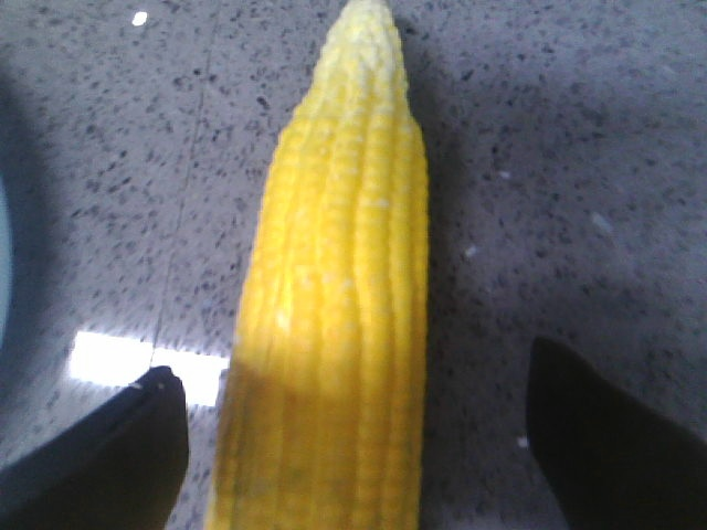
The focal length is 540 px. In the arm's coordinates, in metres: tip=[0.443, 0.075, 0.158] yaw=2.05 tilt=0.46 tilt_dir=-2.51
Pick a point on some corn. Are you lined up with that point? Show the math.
Corn: pixel (320, 446)
Going straight down, the gripper lands at: (364, 399)
Offset right in the image ≈ -0.009 m
Offset up in the image ≈ -0.009 m
Image right, in the arm's axes = (cos(yaw), sin(yaw)) = (cos(2.05), sin(2.05)) = (-0.461, 0.887)
Image up, in the arm's axes = (-sin(yaw), cos(yaw)) = (-0.887, -0.461)
Move = offset right × image right + offset up × image up = -0.009 × (-0.461, 0.887) + (-0.009) × (-0.887, -0.461) = (0.012, -0.004) m
Goal = tip + move = (0.443, 0.075) + (0.012, -0.004) = (0.455, 0.071) m
Length of the move = √(0.012² + (-0.004)²) = 0.013 m
Lined up (within 0.02 m)? 0.013 < 0.02, so yes
